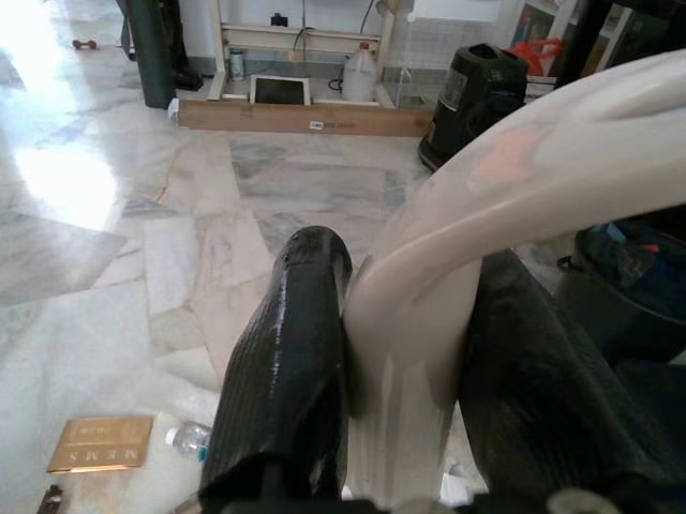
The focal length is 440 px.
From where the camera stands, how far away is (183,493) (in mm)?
672

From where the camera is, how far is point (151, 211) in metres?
1.218

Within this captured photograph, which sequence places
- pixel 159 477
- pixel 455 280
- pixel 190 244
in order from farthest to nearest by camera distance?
pixel 190 244 → pixel 159 477 → pixel 455 280

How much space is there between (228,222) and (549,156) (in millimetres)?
1186

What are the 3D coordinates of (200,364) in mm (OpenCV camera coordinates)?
(-282, 229, 860)

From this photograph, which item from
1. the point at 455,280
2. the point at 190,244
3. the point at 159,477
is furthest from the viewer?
the point at 190,244

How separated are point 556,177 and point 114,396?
892 mm

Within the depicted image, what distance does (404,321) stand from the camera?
6.4 centimetres

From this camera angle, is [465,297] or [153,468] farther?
[153,468]

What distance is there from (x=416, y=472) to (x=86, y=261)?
45.22 inches

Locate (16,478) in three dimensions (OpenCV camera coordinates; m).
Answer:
(-0.505, 0.355, 0.675)

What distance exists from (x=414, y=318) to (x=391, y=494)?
48mm

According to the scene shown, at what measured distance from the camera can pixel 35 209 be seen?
3.866ft

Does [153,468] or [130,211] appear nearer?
[153,468]

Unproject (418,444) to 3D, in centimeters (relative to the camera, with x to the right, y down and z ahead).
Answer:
(1.4, 3.7, 8.2)

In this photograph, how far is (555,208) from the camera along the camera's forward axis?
8.6 centimetres

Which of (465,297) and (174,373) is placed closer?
(465,297)

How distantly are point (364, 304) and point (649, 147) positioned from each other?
0.060m

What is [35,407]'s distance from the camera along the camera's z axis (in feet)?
2.511

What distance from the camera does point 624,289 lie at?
0.817 m

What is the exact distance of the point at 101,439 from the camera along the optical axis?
2.348 ft

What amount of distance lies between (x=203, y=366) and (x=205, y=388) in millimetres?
53

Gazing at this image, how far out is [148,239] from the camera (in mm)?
1130
